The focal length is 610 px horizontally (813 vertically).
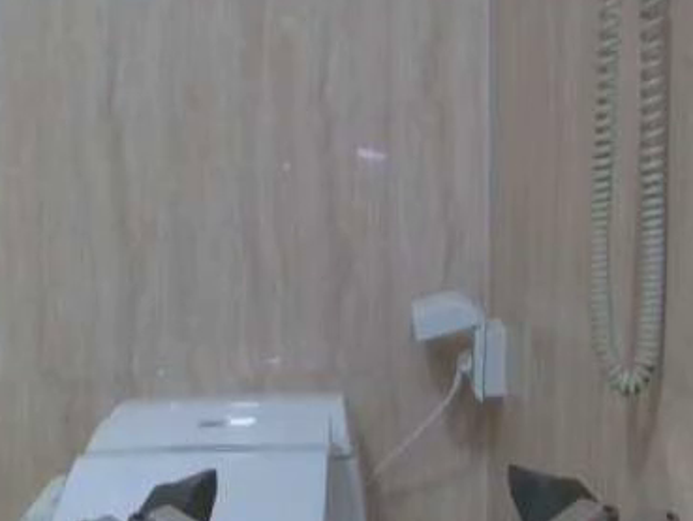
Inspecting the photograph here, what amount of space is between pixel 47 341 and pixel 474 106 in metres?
0.894

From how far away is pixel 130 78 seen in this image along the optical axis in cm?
114.3

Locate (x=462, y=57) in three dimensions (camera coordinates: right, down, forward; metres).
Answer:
(0.215, -0.281, 1.138)

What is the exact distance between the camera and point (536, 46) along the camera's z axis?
86.4 centimetres

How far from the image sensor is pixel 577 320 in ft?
2.234

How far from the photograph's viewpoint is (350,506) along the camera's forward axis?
944 mm

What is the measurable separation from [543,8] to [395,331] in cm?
51.9

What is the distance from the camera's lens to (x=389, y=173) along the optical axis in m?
1.148

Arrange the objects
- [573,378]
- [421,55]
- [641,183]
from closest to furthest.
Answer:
[641,183]
[573,378]
[421,55]

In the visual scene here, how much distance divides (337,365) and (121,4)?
25.48 inches

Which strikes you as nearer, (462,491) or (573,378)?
(573,378)

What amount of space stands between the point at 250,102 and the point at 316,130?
0.423 feet

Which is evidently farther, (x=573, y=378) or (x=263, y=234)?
(x=263, y=234)

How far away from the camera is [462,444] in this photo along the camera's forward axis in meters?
1.159

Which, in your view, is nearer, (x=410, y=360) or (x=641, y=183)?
(x=641, y=183)

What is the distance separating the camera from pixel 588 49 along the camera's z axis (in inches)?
26.26

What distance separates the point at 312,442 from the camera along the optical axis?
0.885m

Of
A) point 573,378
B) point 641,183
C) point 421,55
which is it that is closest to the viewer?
point 641,183

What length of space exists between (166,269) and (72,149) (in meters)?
0.245

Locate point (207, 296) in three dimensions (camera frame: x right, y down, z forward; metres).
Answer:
(-0.269, 0.052, 1.170)

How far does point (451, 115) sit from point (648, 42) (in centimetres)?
64.2

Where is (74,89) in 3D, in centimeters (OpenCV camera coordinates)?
(-51.4, -24.1, 114.5)

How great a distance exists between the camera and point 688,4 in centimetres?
46.8
